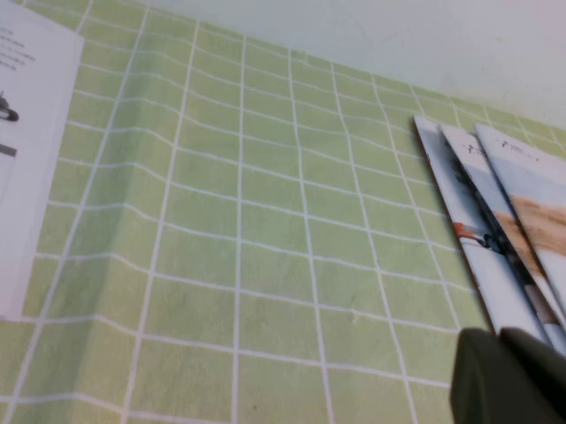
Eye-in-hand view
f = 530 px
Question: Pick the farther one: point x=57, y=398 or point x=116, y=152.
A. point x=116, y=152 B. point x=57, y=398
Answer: A

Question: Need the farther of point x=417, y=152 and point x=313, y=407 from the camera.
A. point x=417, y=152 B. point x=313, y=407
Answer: A

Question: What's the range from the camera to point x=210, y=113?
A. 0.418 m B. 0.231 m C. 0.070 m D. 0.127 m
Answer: A

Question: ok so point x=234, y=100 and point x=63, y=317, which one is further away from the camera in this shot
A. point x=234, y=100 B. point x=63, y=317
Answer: A

